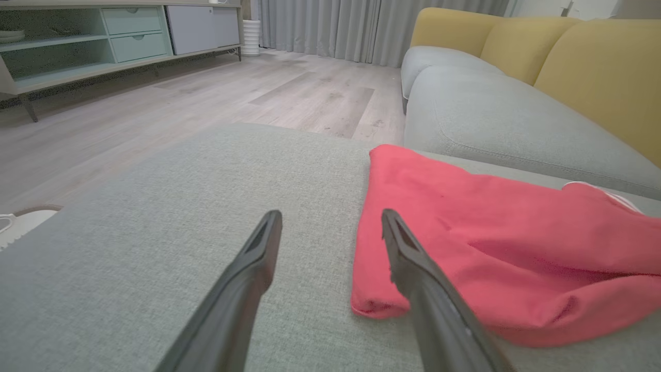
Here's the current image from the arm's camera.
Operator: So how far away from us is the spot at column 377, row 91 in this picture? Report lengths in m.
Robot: 2.170
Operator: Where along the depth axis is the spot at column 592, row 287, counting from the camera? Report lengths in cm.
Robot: 15.1
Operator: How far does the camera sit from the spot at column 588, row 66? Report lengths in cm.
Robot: 92.9
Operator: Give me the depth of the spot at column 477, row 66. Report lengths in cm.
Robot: 149.4
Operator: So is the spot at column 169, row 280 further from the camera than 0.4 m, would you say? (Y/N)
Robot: N
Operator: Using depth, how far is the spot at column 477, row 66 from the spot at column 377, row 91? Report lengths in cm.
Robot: 83.9
